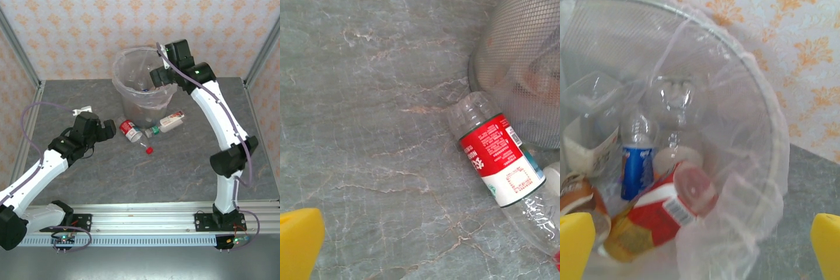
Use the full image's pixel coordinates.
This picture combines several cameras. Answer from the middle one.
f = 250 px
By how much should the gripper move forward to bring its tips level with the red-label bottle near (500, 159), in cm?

15.8

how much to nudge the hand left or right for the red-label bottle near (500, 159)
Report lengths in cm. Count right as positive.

5.7

